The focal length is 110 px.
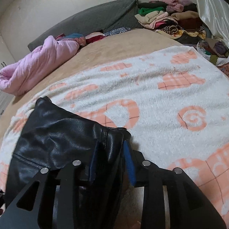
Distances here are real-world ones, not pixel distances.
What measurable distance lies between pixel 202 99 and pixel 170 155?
0.153m

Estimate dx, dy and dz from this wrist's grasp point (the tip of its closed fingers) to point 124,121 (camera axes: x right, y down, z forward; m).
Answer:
(0.023, -0.023, 0.090)

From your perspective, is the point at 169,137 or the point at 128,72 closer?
the point at 169,137

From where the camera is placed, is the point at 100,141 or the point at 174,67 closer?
the point at 100,141

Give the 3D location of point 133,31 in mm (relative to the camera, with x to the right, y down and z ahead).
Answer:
(254, -1061, 1065)

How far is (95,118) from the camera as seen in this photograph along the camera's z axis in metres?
0.250

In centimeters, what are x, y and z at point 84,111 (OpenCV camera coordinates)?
(-7.8, -0.8, 27.9)

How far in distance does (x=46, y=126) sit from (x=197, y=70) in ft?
1.360

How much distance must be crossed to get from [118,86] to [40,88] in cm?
62.1

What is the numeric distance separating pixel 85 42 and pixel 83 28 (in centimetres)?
53.4

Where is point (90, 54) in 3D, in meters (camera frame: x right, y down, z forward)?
(-0.181, -0.452, 0.713)

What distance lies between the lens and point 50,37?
762mm

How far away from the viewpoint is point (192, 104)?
187mm

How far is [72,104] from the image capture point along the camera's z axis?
317mm

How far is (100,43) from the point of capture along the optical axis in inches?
37.86

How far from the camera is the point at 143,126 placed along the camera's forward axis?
198 millimetres

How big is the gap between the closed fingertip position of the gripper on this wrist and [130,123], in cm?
9.1

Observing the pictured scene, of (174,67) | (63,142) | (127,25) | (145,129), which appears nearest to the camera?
(63,142)

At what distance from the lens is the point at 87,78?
1.296 ft

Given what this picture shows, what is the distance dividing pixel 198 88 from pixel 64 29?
201.0 centimetres

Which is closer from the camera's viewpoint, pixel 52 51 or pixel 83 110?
pixel 83 110

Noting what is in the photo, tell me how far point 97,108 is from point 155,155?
0.579 ft

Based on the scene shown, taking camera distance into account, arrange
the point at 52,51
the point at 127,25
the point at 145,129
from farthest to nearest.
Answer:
the point at 127,25
the point at 52,51
the point at 145,129

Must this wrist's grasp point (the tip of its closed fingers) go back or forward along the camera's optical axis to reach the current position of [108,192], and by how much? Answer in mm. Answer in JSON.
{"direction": "back", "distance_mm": 41}

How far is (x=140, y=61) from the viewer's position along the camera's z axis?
38.8 centimetres

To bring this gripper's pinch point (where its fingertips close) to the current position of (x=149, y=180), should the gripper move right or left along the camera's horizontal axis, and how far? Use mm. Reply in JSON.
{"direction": "right", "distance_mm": 26}

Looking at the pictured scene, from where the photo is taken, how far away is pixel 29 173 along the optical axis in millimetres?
92
